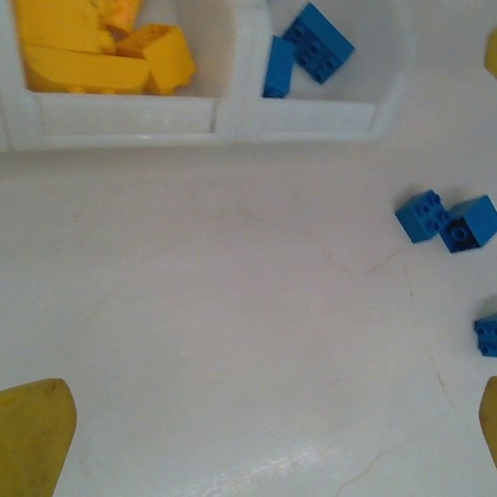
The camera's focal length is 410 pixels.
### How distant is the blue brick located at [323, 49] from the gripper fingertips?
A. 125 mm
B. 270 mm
B. 270 mm

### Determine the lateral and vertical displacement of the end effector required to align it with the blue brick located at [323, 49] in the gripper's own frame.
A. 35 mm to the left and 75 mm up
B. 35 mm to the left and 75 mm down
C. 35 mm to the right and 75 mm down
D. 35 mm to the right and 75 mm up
D. 35 mm to the right and 75 mm up

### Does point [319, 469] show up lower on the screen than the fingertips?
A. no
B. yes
B. yes

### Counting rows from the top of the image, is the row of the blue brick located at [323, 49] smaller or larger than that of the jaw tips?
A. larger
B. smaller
B. smaller

